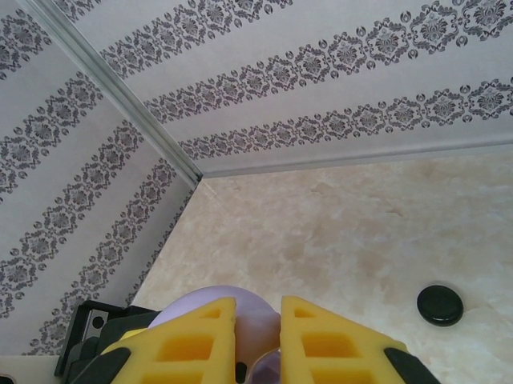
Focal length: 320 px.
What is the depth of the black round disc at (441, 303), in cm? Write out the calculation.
Actual size ≈ 5.0 cm
Opposite edges: (425, 320), (454, 291)
Apparent size = √((454 − 425)² + (320 − 291)²) = 41 px
Distance from the camera = focal length × actual size ÷ apparent size = 320 × 5.0 ÷ 41 = 39.0 cm
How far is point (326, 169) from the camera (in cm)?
64.8
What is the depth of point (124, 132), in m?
0.76
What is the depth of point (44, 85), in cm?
61.8
